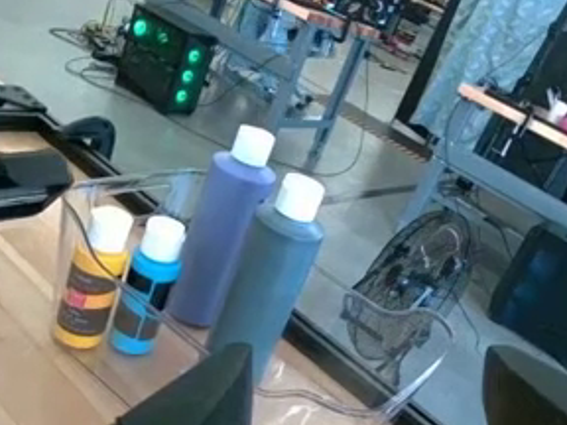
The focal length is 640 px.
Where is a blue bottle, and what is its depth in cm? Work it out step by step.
Position in the image: (154, 260)
Opposite edges: (129, 353), (170, 217)
Size in pixels = √((170 − 129)² + (353 − 217)²) = 142 px
True size ≈ 9.8 cm
Depth = focal length × true size / size in pixels = 640 × 9.8 / 142 = 44.2 cm
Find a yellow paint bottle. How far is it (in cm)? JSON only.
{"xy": [103, 256], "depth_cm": 41.7}
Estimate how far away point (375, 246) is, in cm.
306.4
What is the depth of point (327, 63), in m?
3.953
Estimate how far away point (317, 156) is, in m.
3.960
